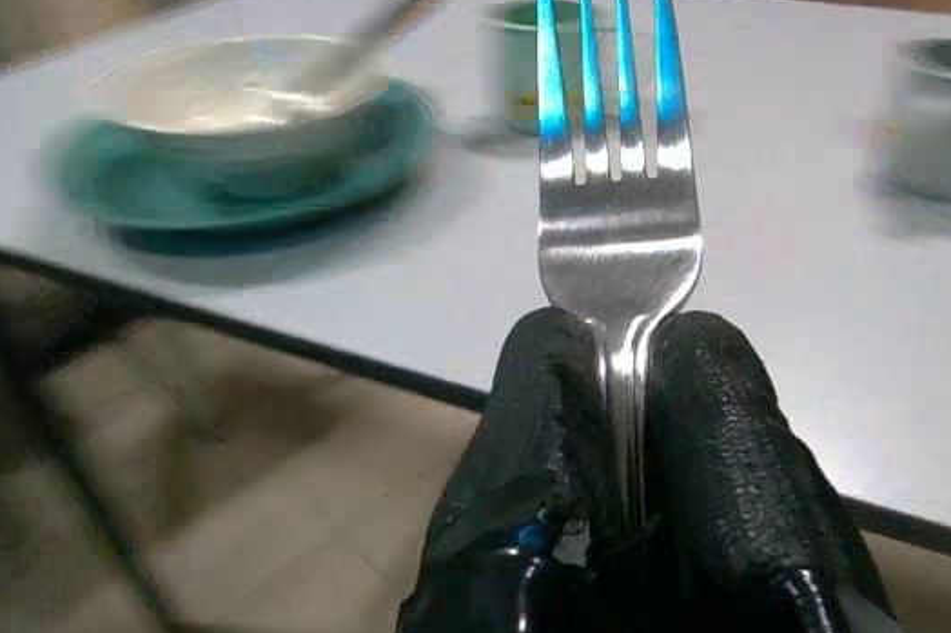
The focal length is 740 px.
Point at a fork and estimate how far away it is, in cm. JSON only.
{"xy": [621, 243], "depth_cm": 11.5}
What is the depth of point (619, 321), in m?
0.103
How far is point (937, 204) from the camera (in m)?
0.412
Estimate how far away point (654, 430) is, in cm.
7.6
